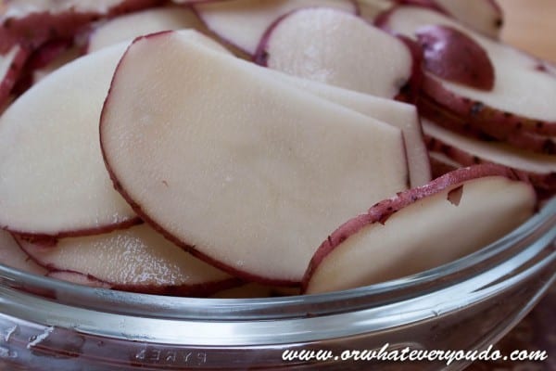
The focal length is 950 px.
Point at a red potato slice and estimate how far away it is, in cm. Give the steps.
Pixel: (239, 158)
Edges: (106, 105), (400, 188)
Span in the image = √((400 - 106)² + (188 - 105)²) = 305 px
Actual span ≈ 5.8 cm
Distance = focal length × actual span / span in the image = 950 × 5.8 / 305 = 18.1 cm
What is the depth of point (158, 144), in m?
0.18
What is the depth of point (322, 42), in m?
0.21
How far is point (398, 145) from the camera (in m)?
0.19
